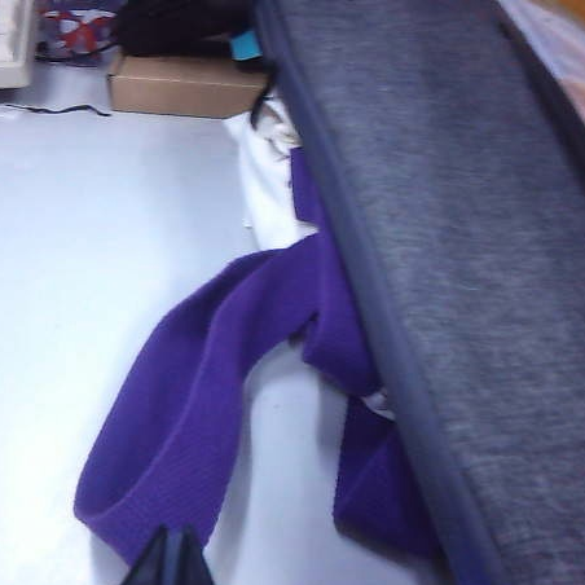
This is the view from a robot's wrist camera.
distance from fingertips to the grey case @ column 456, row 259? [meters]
Approximately 0.153 meters.

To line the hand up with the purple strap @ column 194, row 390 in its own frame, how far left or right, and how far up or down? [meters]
Left by 0.006 meters and down by 0.056 meters.

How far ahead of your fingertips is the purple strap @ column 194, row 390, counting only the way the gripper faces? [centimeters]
Approximately 10.5 centimeters.

